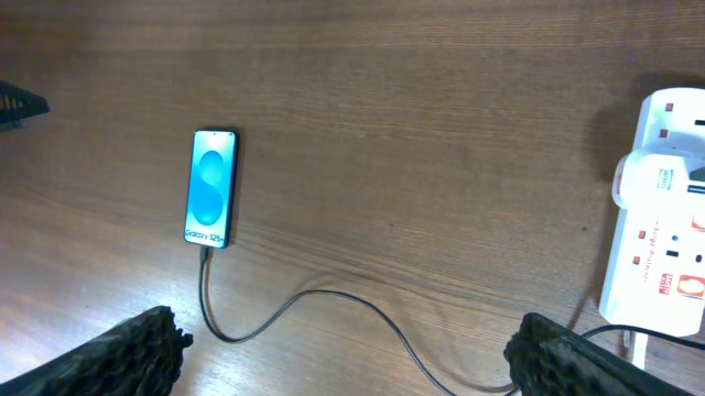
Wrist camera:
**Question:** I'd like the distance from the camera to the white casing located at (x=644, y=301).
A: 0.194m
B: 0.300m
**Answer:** B

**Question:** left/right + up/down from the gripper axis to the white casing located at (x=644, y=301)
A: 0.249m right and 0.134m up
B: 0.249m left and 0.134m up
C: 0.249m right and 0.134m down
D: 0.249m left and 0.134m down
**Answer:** C

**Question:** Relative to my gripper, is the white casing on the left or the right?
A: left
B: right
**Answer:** B

